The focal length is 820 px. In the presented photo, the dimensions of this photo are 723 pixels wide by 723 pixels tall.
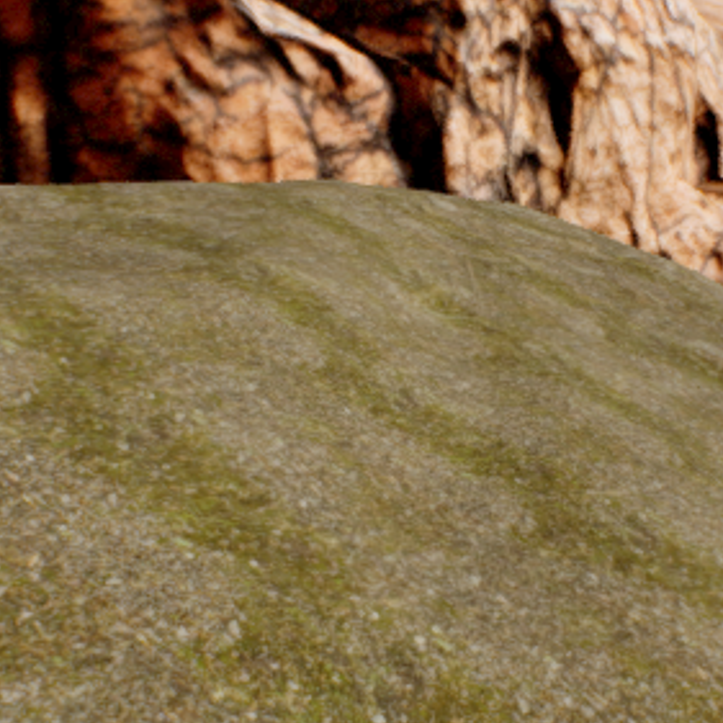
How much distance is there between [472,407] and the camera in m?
9.42

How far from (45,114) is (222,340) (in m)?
13.6

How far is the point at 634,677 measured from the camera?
503cm

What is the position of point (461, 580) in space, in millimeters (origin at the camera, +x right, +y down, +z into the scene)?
(774, 1632, 5989)

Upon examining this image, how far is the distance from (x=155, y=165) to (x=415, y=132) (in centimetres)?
614

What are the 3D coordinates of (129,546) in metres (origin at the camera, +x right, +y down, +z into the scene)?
(-1.43, 1.19, 5.42)

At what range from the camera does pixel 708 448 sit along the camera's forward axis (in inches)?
391

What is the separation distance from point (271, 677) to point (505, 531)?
2860 mm

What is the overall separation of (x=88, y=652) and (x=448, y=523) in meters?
3.21

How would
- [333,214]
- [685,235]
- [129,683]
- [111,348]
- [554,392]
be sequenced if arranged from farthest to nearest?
[685,235]
[333,214]
[554,392]
[111,348]
[129,683]

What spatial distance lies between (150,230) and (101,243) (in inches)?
36.6

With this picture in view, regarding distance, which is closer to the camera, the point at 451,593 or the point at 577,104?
the point at 451,593

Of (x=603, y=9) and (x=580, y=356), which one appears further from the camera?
(x=603, y=9)

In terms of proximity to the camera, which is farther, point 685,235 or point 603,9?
point 685,235

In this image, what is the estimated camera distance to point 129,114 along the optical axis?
19.7m

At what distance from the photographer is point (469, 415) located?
918cm

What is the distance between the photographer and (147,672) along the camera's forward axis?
4347mm

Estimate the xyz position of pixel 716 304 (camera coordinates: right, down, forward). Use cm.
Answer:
(724, -114, 1592)

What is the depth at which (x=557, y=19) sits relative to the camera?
22.5 metres

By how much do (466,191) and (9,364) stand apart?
15.2 meters

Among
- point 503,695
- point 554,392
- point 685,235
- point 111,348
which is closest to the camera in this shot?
point 503,695

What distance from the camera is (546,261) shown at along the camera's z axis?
54.0 ft

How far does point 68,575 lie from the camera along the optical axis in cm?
503
